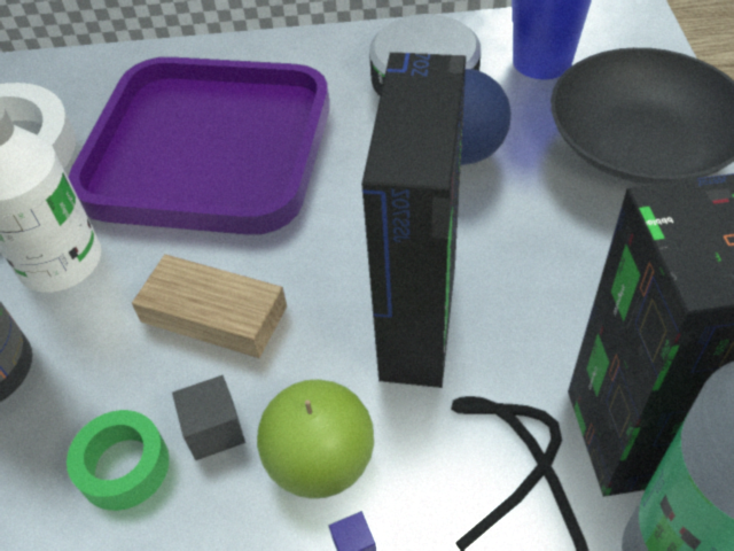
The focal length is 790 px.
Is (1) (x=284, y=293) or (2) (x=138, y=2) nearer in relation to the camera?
(1) (x=284, y=293)

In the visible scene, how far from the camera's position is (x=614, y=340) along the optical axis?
0.359m

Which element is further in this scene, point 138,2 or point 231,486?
point 138,2

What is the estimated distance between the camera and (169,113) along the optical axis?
24.19 inches

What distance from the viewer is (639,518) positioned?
14.25 inches

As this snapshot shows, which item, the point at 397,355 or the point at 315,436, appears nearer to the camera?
the point at 315,436

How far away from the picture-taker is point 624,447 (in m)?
0.366

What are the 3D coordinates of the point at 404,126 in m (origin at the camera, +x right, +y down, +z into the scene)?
(0.017, -0.066, 0.350)

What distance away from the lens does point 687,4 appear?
1912 mm

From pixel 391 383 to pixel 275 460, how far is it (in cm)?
9.7

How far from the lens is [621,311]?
34.5cm

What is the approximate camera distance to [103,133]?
58.6cm

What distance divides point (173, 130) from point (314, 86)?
113 mm

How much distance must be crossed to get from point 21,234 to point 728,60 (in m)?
1.717

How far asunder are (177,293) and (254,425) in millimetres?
96

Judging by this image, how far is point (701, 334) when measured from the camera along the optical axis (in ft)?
0.960

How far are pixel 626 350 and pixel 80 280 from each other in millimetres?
349

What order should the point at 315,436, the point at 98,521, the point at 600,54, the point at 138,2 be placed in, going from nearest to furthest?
the point at 315,436 → the point at 98,521 → the point at 600,54 → the point at 138,2

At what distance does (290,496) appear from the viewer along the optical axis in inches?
16.56

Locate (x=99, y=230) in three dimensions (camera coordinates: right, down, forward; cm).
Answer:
(-18.5, -3.1, 54.7)

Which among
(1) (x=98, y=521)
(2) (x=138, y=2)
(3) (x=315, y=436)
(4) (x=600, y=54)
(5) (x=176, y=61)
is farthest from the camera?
(2) (x=138, y=2)

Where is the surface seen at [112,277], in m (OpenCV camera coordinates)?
(-0.167, 0.001, 0.520)

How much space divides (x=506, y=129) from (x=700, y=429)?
11.65 inches
